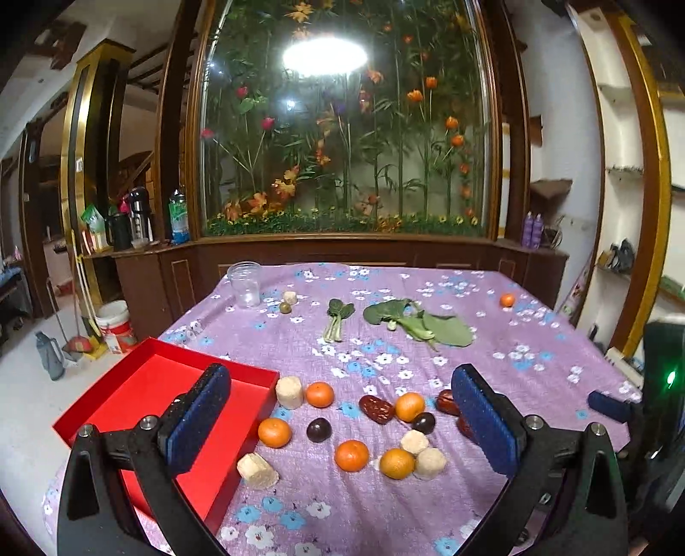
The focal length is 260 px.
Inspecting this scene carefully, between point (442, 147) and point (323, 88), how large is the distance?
76.9 centimetres

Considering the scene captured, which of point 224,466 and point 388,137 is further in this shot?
point 388,137

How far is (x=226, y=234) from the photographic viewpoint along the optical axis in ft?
4.644

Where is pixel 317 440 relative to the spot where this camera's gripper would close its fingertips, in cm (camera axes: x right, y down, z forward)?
(-2.6, 12.7, 11.6)

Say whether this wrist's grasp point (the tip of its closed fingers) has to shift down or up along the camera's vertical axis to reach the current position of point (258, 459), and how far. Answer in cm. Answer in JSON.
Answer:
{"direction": "down", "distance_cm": 12.3}

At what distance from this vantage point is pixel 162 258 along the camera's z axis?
1260 mm

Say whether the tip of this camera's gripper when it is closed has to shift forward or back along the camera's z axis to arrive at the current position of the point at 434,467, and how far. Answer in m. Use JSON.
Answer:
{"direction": "forward", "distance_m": 0.058}

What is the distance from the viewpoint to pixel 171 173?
131.9 centimetres

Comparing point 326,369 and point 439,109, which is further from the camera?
point 439,109

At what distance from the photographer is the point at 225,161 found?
1301 mm

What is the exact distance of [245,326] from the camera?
0.481m

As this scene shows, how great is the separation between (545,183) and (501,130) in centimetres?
48.4

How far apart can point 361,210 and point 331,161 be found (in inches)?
12.77

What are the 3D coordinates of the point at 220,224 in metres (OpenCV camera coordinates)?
(-0.720, -0.378, 1.418)

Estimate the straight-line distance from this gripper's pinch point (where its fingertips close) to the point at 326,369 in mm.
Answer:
253

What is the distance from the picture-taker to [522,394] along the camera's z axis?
29.0cm

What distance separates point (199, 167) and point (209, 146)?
0.134m

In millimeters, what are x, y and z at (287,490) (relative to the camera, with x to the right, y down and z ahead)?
(-52, 191, 191)

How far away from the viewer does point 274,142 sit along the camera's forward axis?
1268 mm

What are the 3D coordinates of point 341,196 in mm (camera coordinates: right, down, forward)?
(-5, -515, 1417)

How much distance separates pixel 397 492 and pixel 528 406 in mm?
223

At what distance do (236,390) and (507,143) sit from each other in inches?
76.18

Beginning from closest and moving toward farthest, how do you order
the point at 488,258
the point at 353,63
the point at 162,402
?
1. the point at 162,402
2. the point at 353,63
3. the point at 488,258

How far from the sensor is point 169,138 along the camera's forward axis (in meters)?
1.217

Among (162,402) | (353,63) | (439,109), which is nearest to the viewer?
(162,402)

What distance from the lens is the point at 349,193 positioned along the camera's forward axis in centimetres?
141.2

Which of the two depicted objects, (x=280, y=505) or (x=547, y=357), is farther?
(x=547, y=357)
